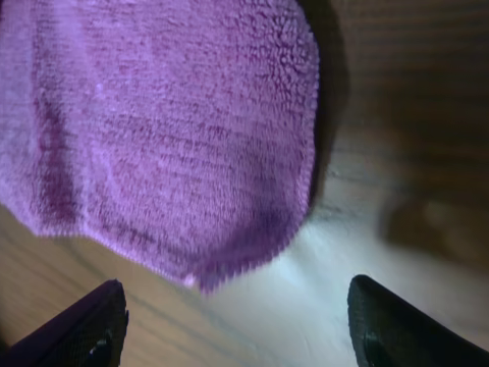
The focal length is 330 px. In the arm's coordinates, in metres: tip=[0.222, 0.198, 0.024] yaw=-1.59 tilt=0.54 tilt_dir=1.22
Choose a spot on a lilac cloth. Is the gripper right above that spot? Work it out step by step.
Lilac cloth: pixel (127, 106)
Where the gripper would land: (270, 260)
Error right in the image ≈ -0.072 m
Error up in the image ≈ 0.054 m
Image right, in the arm's axes = (cos(yaw), sin(yaw)) = (cos(-1.59), sin(-1.59)) = (-0.019, -1.000)
Image up, in the arm's axes = (-sin(yaw), cos(yaw)) = (1.000, -0.019)
Move = error right × image right + error up × image up = -0.072 × (-0.019, -1.000) + 0.054 × (1.000, -0.019) = (0.055, 0.071) m
Goal = tip + move = (0.222, 0.198) + (0.055, 0.071) = (0.277, 0.269) m
Length of the move = √(0.055² + 0.071²) = 0.090 m
Lined up (within 0.02 m)? 0.090 ≥ 0.02, so no
